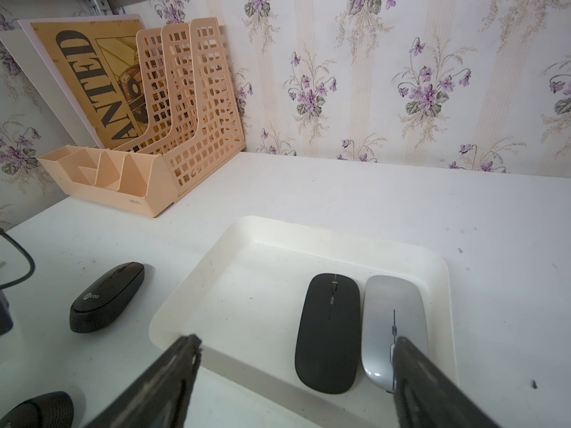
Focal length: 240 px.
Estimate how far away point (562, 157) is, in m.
0.416
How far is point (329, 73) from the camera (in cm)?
51.6
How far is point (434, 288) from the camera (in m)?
0.268
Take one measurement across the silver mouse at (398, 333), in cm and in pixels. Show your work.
True size: about 5.9 cm
Edges: (362, 333), (427, 333)
Size in the image = 427 - 362 = 65 px
